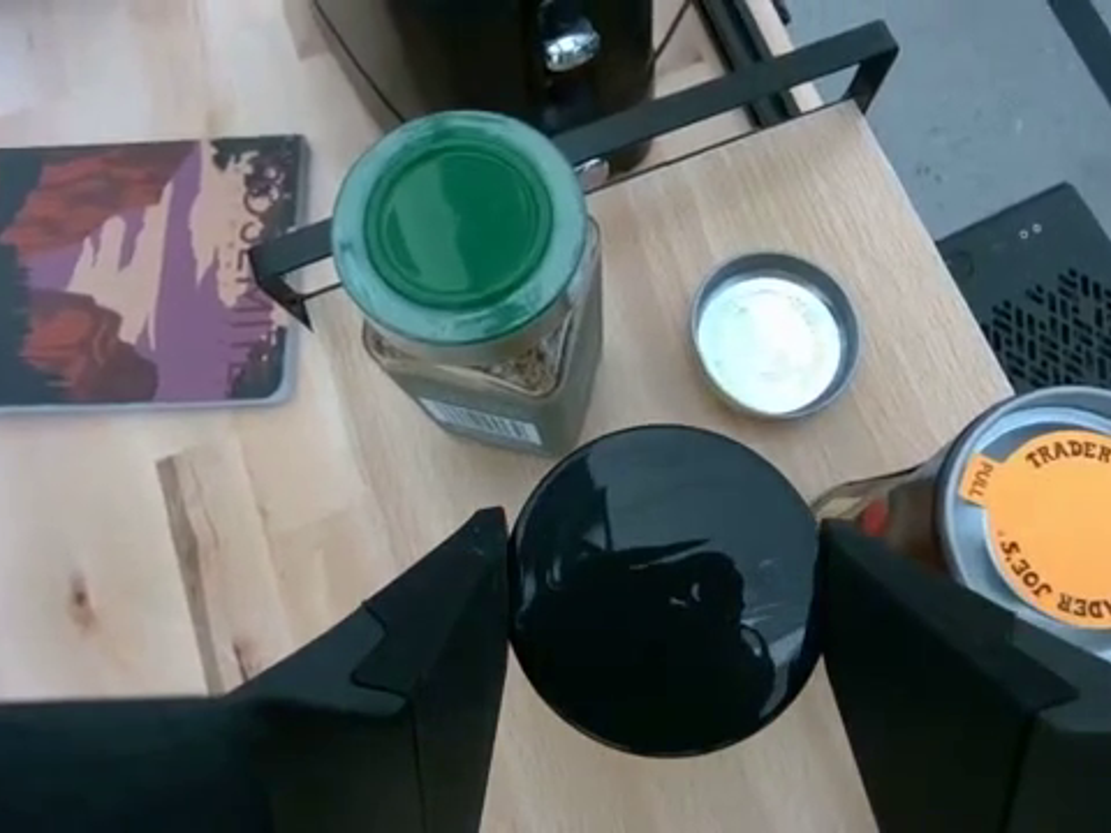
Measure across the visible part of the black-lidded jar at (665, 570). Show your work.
True size ≈ 4.3 cm
Opposite edges: (665, 426), (665, 757)
Size in the image = 757 - 426 = 331 px
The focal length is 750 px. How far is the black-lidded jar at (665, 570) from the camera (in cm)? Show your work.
Depth = focal length × true size / size in the image = 750 × 4.3 / 331 = 9.7 cm
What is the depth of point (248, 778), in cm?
3.6
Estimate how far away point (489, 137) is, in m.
0.13
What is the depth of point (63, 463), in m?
0.38
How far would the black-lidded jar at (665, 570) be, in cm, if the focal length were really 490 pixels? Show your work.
Depth = focal length × true size / size in the image = 490 × 4.3 / 331 = 6.4 cm
